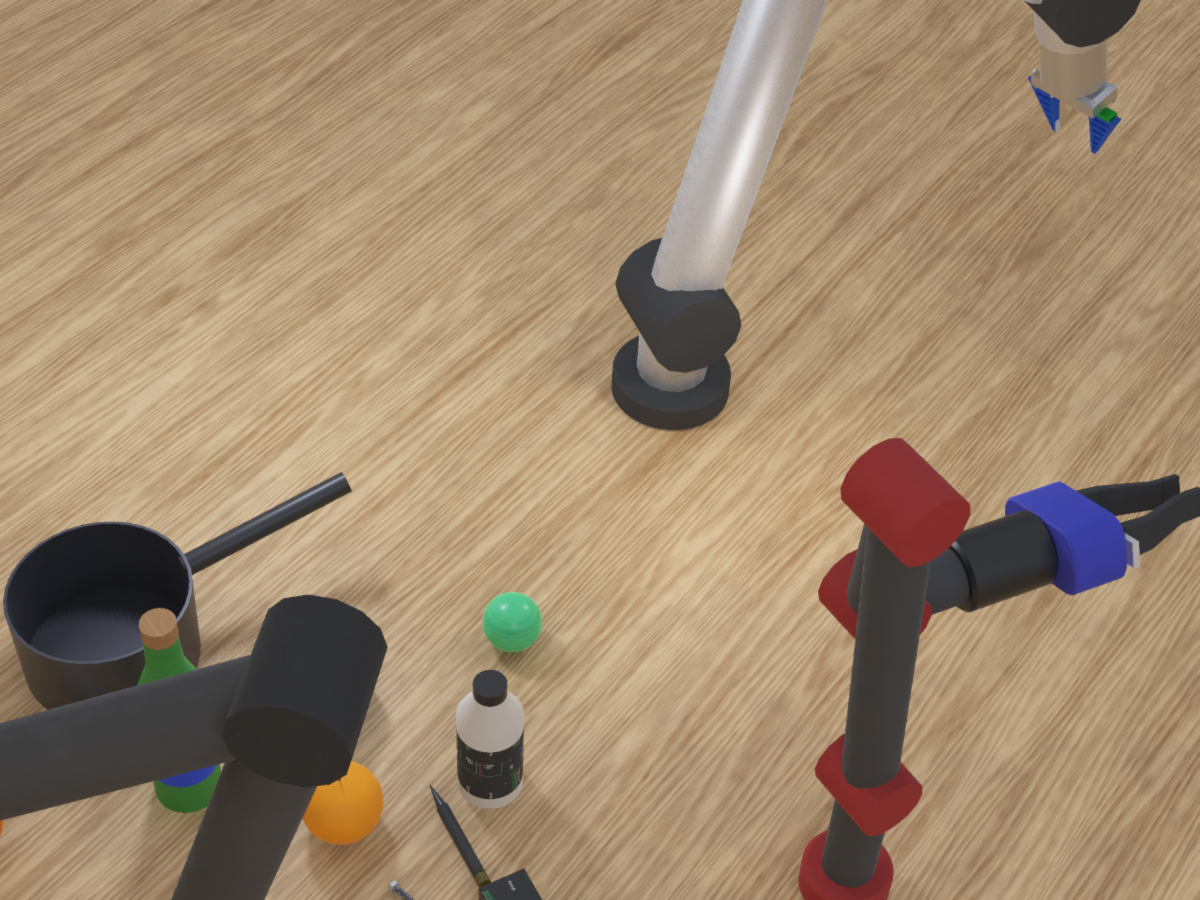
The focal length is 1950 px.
Q1. Tell me how far it is between the pot at (109, 593) and the ball at (512, 622). [centimetres]
A1. 40 centimeters or so.

Q2. Which is the far one, pixel (532, 177) or the bottle at (490, 742)?
A2. I'd go with pixel (532, 177).

Q3. How far off is the marker at (460, 840) from whoever took this picture in centimetres?
A3. Around 172 centimeters.

Q4. Can you measure the bottle at (490, 742) to the marker at (460, 840) in centimetres?
A4. About 10 centimeters apart.

Q5. What distance is the ball at (512, 622) from the camera at in centimetres?
A5. Looks like 184 centimeters.

Q6. depth from camera for the pot at (109, 593)
[centimetres]
A6. Approximately 190 centimeters.

Q7. Pixel (25, 589) — depth in centimetres?
A7. 183 centimeters or so.

Q8. is pixel (16, 226) nearer to camera compared to pixel (88, 578)
Reply YES or NO.
A8. NO.

